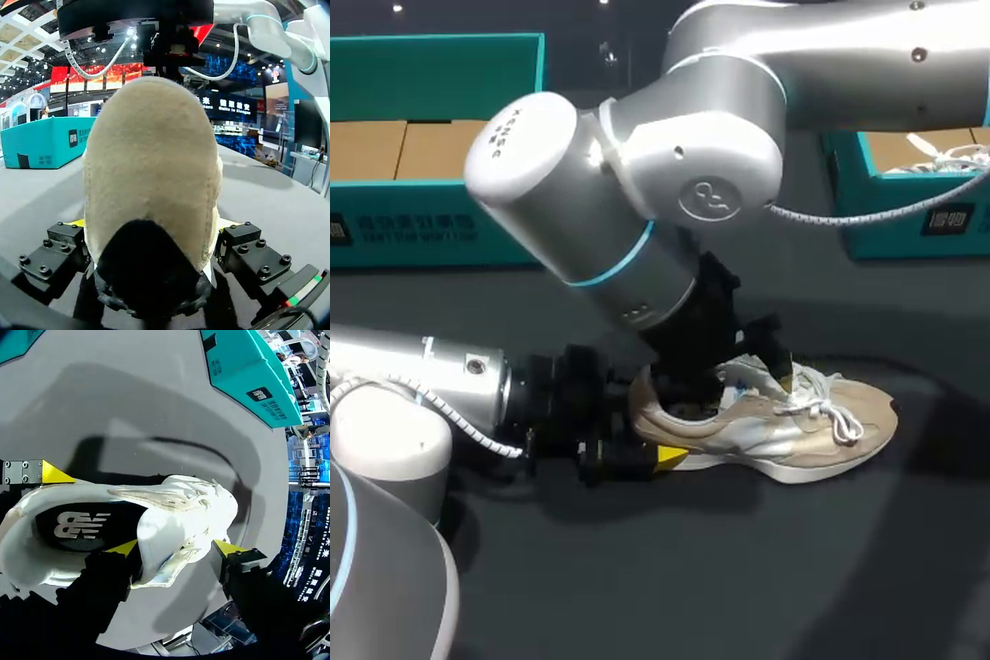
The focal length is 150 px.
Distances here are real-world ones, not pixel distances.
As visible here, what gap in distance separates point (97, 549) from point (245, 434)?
0.386 m

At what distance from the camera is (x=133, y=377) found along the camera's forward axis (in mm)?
166

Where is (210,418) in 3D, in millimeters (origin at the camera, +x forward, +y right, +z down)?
(245, 87, -149)

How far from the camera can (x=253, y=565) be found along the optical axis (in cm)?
6.7

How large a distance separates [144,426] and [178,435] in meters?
0.059

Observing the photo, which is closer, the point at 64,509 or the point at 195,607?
the point at 64,509

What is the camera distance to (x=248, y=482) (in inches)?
12.64

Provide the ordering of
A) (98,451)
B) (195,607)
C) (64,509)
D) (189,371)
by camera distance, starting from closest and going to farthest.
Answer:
(64,509), (98,451), (189,371), (195,607)

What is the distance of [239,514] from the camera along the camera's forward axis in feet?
1.019

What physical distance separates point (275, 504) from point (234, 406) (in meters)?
0.403

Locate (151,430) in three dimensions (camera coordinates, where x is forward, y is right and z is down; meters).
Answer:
(0.192, -0.021, -0.090)

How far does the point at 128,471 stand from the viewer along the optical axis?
183 mm

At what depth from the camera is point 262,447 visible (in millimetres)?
361

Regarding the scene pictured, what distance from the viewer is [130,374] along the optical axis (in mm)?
163

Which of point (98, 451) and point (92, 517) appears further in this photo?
point (98, 451)

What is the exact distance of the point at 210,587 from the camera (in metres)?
0.289

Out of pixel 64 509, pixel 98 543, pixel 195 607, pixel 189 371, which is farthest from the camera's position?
pixel 195 607

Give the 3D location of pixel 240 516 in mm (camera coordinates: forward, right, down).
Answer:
(314, 179, 54)

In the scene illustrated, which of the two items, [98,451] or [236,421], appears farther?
[236,421]

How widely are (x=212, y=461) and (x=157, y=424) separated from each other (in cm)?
12.2

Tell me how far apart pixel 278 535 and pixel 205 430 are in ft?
2.043

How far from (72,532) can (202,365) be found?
0.389 meters

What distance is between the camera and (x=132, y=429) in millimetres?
179
